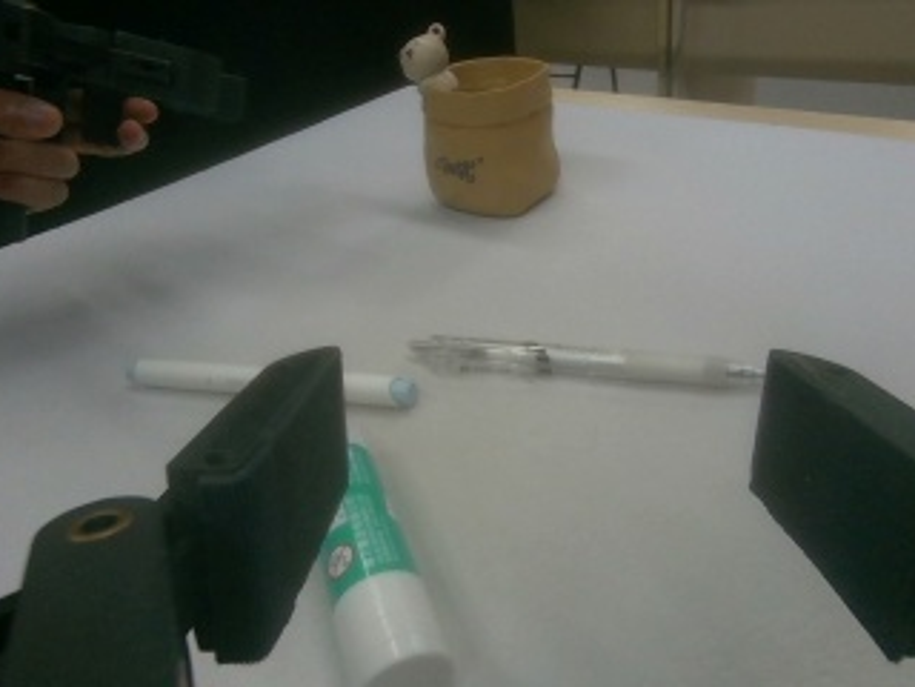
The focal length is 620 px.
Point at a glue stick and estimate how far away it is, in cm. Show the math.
Pixel: (387, 631)
Edges: (326, 585), (410, 557)
Span in pixels = sqrt((410 - 326)**2 + (585 - 557)**2) = 89 px
Actual span ~ 2.4 cm
Depth = focal length * actual span / span in pixels = 620 * 2.4 / 89 = 16.7 cm
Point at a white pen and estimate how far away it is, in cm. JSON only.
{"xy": [370, 390], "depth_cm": 25.4}
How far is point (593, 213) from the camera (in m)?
0.38
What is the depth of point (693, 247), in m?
0.33
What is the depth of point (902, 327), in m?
0.25
